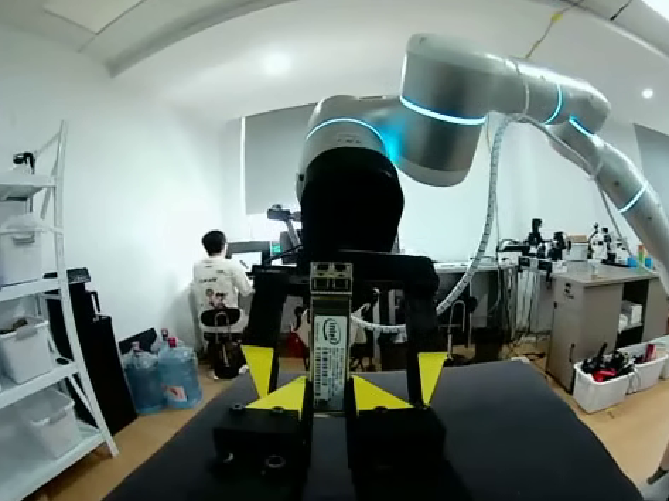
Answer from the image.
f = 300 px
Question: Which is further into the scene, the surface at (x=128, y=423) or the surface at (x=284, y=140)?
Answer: surface at (x=284, y=140)

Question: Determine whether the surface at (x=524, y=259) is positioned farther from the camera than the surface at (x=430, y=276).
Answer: Yes

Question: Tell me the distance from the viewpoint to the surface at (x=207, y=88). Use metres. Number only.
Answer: 2.31

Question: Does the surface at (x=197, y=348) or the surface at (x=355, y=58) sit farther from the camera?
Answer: surface at (x=197, y=348)

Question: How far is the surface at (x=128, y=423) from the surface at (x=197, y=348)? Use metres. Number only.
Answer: 1.33

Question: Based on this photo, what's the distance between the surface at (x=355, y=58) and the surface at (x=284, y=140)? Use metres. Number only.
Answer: 1.28

